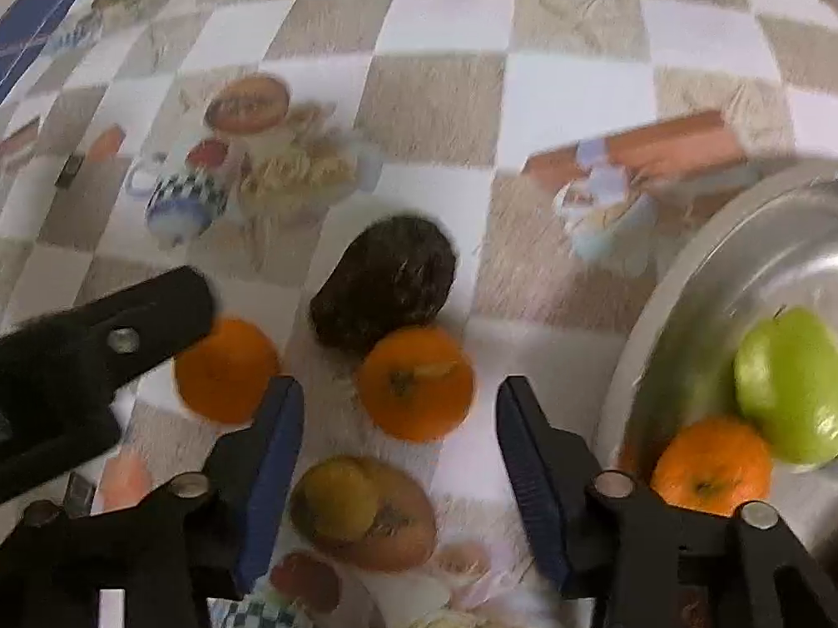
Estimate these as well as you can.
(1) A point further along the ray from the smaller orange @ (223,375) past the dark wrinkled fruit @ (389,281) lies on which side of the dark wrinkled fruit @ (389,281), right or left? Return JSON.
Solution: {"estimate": "right"}
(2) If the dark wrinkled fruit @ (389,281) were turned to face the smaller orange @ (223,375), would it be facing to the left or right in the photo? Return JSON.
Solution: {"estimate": "left"}
